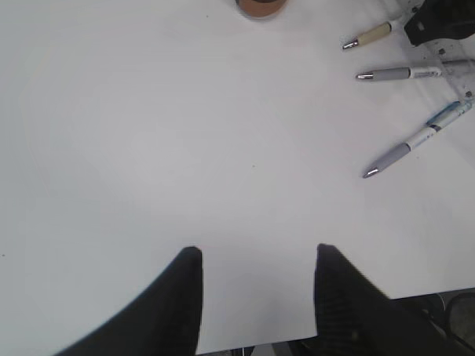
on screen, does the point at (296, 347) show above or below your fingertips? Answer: below
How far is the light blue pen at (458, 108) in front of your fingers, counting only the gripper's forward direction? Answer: about 0.302 metres
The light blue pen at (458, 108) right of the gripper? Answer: yes
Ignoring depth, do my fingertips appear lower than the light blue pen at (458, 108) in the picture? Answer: yes
